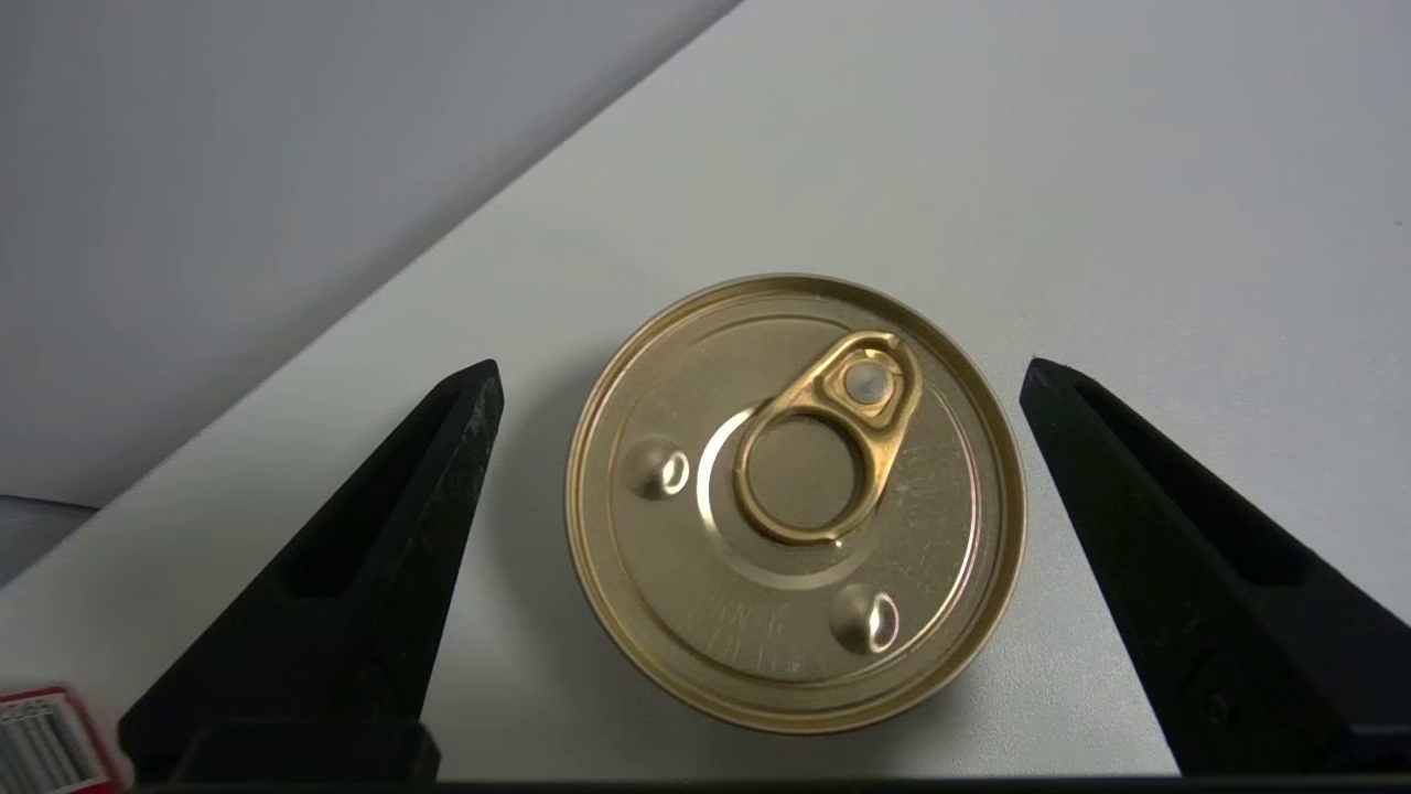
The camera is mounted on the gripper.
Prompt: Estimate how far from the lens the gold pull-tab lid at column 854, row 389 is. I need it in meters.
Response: 0.114 m.

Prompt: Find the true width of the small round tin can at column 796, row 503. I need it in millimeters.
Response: 70 mm.

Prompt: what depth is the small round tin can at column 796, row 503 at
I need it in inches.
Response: 4.4 in.

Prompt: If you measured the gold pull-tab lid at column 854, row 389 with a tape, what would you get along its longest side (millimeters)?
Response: 37 mm.

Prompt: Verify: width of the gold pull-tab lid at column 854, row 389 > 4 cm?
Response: Nope.

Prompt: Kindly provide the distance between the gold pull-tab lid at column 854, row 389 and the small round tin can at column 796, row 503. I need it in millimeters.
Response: 21 mm.

